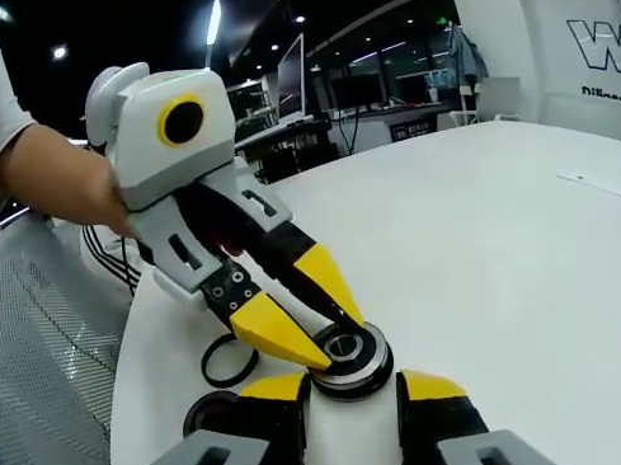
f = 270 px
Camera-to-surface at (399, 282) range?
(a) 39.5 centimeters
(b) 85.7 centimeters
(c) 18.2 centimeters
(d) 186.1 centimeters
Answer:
(c)
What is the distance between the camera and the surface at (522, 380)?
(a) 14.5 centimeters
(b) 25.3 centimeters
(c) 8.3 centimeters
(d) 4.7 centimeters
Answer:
(c)
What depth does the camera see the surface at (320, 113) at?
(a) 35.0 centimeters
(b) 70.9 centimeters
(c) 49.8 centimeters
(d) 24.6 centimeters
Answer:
(b)
